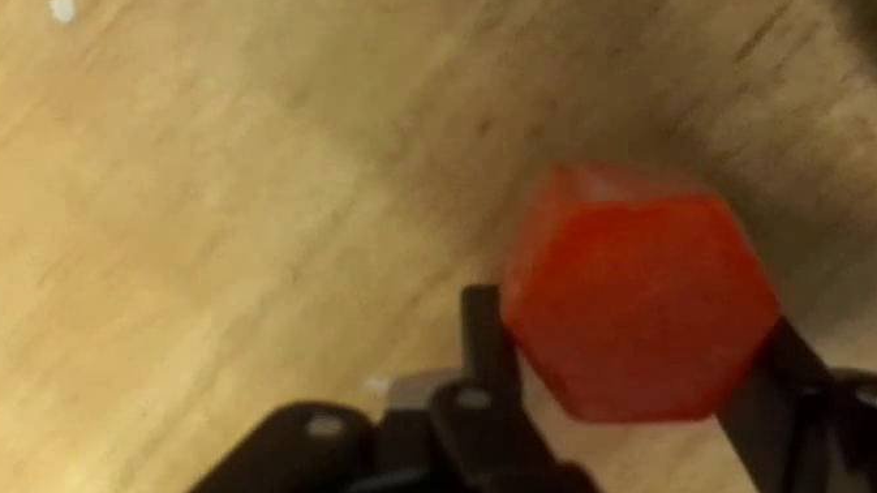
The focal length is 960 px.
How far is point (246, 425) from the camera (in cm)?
19.0
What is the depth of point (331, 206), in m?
0.17
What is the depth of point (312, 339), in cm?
18.3
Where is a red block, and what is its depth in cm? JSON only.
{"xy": [644, 295], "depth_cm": 14.2}
